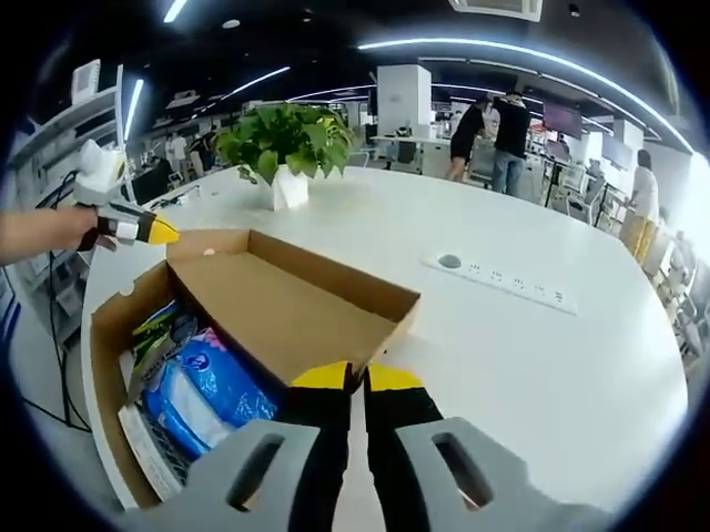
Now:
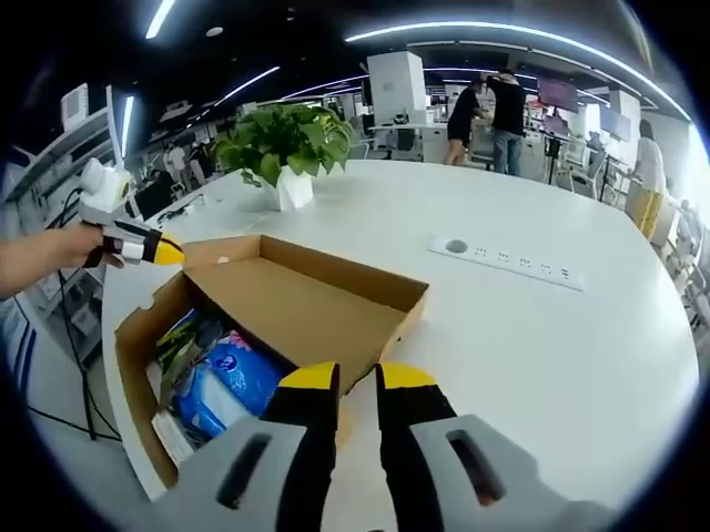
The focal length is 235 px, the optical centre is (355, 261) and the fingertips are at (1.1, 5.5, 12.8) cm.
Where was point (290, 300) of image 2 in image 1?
[272, 301]
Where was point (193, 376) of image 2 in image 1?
[163, 372]
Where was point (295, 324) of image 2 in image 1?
[275, 327]
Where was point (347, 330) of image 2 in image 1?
[331, 337]
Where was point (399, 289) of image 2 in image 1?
[390, 297]
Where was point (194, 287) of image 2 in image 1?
[176, 279]
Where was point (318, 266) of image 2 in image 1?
[308, 267]
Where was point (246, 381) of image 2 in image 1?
[217, 384]
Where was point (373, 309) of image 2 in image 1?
[361, 316]
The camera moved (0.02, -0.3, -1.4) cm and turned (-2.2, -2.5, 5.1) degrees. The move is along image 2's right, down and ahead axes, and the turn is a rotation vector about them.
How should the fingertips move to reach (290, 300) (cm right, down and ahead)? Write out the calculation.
In image 1: (272, 301)
Lens distortion: small
Corrected for the turn = (272, 301) rotated by (2.2, 2.5, -5.1) degrees = (287, 298)
Shift in x = 287 − 290 = -3 px, too small to triangulate
Estimated depth ≈ 25.8 cm
Right of the camera ≈ -7.5 cm
Down from the camera ≈ 4.5 cm
From the fingertips = (right, down, depth) − fingertips = (-7.5, 4.5, 25.8) − (1.1, 5.5, 12.8) = (-8.6, -1.0, 13.0) cm
If I closed now, would that point be between the fingertips? no
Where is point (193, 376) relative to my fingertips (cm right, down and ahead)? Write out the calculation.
In image 1: (163, 372)
Lens distortion: too large to triangulate
Estimated depth ≈ 14.9 cm
Right of the camera ≈ -14.2 cm
Down from the camera ≈ 10.1 cm
From the fingertips = (right, down, depth) − fingertips = (-14.2, 10.1, 14.9) − (1.1, 5.5, 12.8) = (-15.3, 4.6, 2.1) cm
If I closed now, would that point be between the fingertips? no
